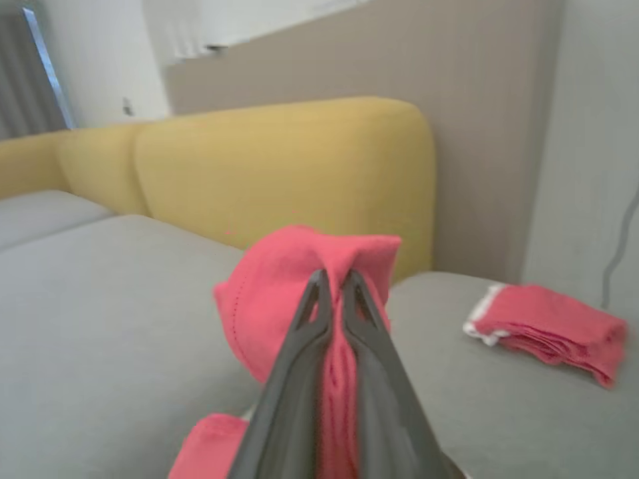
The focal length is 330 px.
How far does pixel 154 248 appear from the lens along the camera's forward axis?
0.910 meters

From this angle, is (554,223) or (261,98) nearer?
(554,223)

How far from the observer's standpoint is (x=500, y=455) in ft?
0.926

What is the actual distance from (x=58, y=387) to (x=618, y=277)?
4.107 feet

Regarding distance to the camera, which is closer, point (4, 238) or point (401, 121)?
point (401, 121)

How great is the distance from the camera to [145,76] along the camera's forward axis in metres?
1.633

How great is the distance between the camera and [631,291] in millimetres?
811

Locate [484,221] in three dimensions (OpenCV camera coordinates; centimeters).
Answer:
(41.0, -4.5, 78.6)

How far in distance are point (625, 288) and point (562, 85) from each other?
0.568 metres

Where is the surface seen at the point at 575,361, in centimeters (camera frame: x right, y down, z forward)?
(29.5, 14.1, 34.7)

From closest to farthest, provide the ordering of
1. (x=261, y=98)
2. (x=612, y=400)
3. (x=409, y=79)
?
1. (x=612, y=400)
2. (x=409, y=79)
3. (x=261, y=98)

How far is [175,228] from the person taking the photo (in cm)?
108.4

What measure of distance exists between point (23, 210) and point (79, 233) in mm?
787

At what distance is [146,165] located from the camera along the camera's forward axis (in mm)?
1272

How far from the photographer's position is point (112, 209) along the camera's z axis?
5.388ft

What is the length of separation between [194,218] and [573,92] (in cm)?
114.2

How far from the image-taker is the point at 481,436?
11.91 inches

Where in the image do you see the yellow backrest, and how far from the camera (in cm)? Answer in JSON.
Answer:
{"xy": [281, 173], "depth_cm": 74.3}
